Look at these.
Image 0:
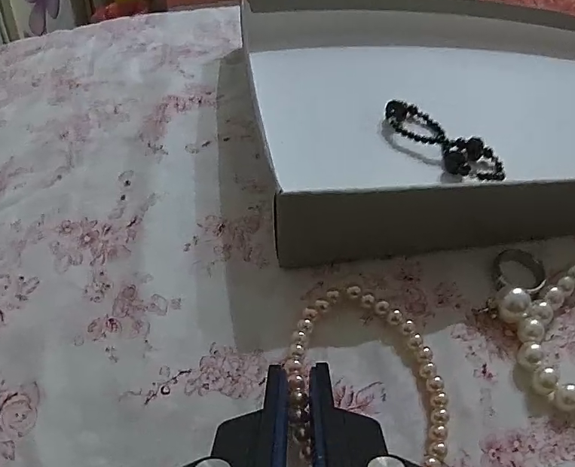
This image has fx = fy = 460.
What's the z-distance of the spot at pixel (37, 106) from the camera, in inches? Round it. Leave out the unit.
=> 10
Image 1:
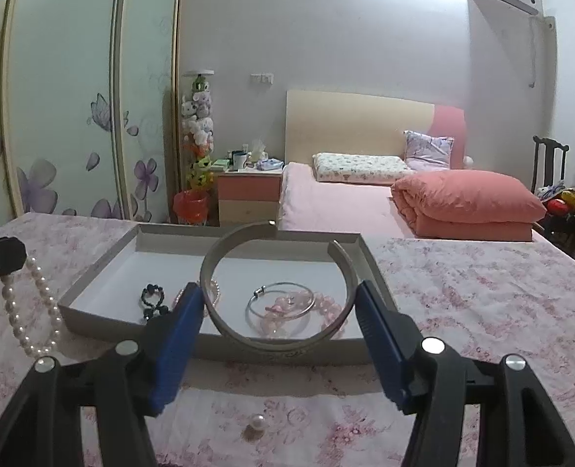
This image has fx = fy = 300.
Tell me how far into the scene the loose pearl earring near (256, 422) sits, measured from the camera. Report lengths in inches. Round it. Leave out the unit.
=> 7
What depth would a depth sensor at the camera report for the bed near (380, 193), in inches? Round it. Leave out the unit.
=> 67
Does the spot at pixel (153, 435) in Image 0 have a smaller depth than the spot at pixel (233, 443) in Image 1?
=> Yep
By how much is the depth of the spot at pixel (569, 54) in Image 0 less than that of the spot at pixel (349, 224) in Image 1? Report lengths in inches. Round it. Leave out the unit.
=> 39
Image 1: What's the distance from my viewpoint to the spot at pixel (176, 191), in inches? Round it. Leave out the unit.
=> 92
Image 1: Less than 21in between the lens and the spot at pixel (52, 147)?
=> Nope
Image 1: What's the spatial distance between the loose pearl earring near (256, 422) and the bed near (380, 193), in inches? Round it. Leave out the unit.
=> 66
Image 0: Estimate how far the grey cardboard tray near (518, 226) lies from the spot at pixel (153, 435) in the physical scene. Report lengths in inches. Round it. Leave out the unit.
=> 6
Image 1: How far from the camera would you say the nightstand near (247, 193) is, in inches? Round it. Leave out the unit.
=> 82
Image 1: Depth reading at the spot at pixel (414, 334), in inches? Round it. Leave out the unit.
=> 3
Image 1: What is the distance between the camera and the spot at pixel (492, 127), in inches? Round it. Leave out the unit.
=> 84
